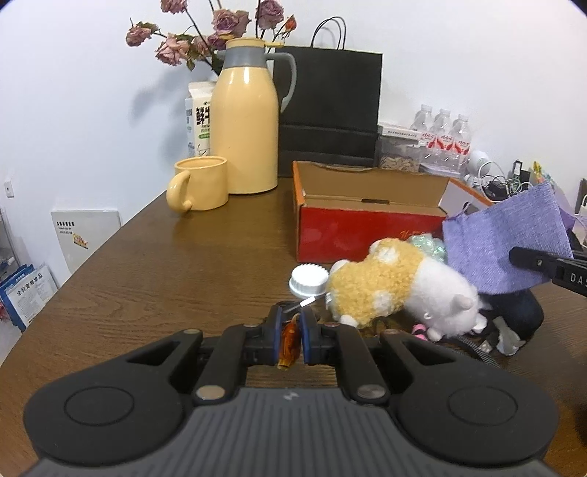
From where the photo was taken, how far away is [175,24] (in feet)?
1.77

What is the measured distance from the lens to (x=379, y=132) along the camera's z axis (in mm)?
564

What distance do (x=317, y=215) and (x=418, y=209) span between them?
1.032ft

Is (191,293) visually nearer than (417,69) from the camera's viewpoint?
Yes

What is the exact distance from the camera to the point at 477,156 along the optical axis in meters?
0.64

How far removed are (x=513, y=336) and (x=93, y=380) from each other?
307mm

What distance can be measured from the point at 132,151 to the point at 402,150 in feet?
2.58

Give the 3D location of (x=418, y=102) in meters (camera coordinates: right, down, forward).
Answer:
(0.356, -0.399, 0.637)

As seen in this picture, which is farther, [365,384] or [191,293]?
[191,293]

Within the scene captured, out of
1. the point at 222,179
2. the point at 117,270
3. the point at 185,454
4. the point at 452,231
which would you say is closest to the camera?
the point at 185,454

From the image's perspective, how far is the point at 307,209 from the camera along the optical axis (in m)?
0.28

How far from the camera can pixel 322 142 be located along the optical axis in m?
0.61

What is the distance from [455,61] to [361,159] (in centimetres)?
45.8

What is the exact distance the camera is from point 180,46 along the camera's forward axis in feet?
1.36

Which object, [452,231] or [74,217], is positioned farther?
[74,217]

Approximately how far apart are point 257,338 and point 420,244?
0.22 meters

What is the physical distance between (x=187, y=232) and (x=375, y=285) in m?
0.28

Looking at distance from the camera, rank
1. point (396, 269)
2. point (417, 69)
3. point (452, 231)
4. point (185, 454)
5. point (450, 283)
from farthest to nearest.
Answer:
point (417, 69) > point (452, 231) > point (396, 269) > point (450, 283) > point (185, 454)

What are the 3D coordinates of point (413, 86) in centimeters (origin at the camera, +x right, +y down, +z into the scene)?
(33.8, -44.1, 61.5)

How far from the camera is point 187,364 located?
0.07 metres

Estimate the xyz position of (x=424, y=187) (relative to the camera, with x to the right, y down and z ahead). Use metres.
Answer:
(0.267, -0.116, 0.499)

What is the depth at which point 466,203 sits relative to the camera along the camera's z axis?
0.43m

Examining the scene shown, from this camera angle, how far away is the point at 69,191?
797 mm
